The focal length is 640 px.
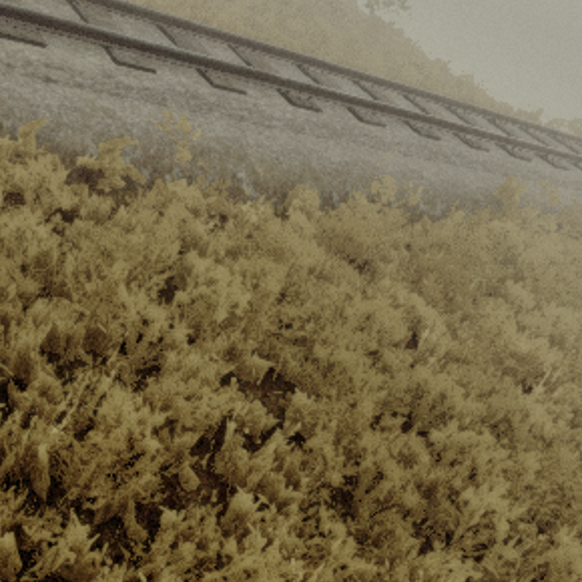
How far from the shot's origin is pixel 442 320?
21.8 feet

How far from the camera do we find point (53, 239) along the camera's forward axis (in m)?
4.72

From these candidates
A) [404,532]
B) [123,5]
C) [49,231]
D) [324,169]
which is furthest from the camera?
[123,5]

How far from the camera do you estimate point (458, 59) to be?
3065 cm

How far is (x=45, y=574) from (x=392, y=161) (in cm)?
796

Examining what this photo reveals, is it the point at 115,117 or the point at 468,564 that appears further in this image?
the point at 115,117

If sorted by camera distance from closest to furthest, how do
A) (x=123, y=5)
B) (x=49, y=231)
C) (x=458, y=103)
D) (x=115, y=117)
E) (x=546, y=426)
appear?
1. (x=49, y=231)
2. (x=546, y=426)
3. (x=115, y=117)
4. (x=123, y=5)
5. (x=458, y=103)

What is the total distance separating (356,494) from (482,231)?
4940 millimetres

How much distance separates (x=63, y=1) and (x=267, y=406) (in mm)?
6782

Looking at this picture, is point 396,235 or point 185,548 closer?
point 185,548

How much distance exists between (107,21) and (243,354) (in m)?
5.87

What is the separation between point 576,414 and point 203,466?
4251 mm

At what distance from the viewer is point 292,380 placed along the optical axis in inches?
211

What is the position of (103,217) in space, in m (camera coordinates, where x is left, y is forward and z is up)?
(1.78, 5.84, 0.68)

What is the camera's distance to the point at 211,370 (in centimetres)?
438

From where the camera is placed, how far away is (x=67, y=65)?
22.6 ft

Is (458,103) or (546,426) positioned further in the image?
(458,103)

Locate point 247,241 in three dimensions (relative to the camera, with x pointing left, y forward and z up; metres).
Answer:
(0.44, 6.02, 0.46)

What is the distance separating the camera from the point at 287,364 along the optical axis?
531 centimetres

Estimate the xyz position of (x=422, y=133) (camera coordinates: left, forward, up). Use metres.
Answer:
(-2.11, 11.13, 2.61)

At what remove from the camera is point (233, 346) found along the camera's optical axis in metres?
5.02

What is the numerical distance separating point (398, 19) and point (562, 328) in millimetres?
28958

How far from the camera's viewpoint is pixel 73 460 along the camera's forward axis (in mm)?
3500
